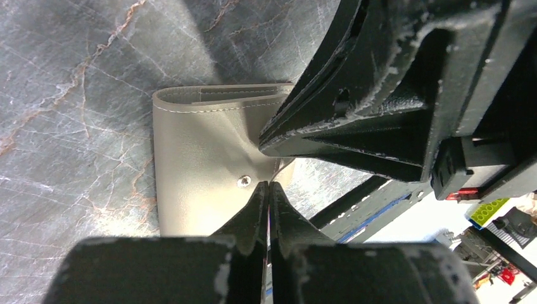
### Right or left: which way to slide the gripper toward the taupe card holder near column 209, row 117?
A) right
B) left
B) left

